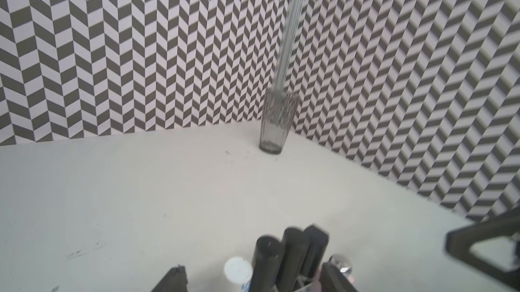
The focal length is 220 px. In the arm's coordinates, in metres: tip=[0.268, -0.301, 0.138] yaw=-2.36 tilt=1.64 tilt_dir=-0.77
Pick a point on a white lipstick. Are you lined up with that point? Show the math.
White lipstick: at (235, 279)
Where the gripper would land if lowered straight down: below the picture
Error right in the picture ≈ 0.002 m
Error up in the picture ≈ 0.029 m
Picture right, in the arm's axes = (cos(yaw), sin(yaw)) = (cos(-2.36), sin(-2.36)) = (-0.710, -0.704)
Picture up, in the arm's axes = (-sin(yaw), cos(yaw)) = (0.704, -0.710)
Move = error right × picture right + error up × picture up = 0.002 × (-0.710, -0.704) + 0.029 × (0.704, -0.710) = (0.019, -0.022) m
Target = tip + move = (0.268, -0.301) + (0.019, -0.022) = (0.287, -0.323) m
Length of the move = √(0.019² + (-0.022)²) = 0.029 m
Lined up (within 0.02 m)? 0.029 ≥ 0.02, so no
